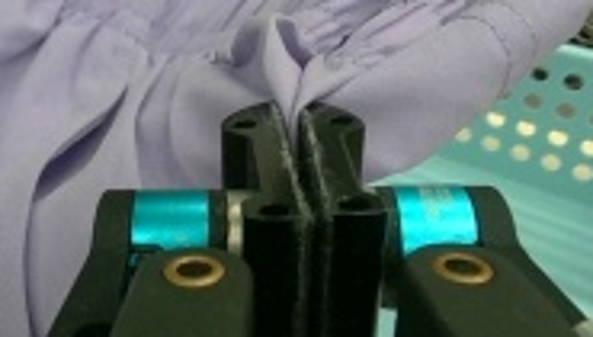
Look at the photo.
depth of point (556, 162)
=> about 34.9 centimetres
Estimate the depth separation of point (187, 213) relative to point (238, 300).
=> about 2.0 centimetres
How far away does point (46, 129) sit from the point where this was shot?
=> about 14.6 centimetres
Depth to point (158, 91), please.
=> about 14.8 centimetres
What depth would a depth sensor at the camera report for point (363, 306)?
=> about 8.8 centimetres
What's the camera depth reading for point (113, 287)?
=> about 7.7 centimetres
